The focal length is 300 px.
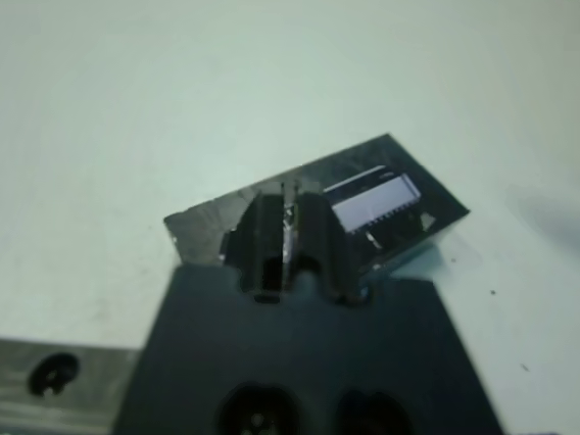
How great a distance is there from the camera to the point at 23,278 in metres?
0.142

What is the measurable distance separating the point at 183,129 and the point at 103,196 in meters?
0.077

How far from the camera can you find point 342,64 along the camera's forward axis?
1.019 ft

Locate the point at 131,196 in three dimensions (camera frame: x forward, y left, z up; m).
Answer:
(0.177, 0.094, 0.012)

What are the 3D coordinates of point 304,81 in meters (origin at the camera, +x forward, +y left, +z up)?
(0.284, -0.014, 0.129)

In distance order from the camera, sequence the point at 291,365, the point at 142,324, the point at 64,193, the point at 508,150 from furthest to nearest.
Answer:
the point at 508,150, the point at 64,193, the point at 142,324, the point at 291,365

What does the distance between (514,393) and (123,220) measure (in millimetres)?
209

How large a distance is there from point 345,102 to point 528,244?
175mm

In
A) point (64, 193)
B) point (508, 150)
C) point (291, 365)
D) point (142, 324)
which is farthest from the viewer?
point (508, 150)

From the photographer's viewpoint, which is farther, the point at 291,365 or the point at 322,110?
the point at 322,110

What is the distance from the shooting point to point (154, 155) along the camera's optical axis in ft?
0.656

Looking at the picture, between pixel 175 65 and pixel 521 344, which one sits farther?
pixel 175 65

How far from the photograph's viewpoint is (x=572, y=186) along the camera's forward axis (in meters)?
0.227

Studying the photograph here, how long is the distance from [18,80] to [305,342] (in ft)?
1.044

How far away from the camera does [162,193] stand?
181 millimetres

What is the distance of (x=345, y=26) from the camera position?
36.6cm

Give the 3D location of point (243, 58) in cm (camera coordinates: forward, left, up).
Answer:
(29.8, 4.6, 15.8)

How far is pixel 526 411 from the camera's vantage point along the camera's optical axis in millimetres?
128

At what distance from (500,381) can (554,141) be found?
23.7 centimetres

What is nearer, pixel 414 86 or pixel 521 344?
pixel 521 344

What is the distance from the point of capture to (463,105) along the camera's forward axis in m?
0.286

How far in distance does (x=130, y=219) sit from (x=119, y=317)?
0.182ft

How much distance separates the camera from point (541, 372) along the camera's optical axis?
0.454 ft
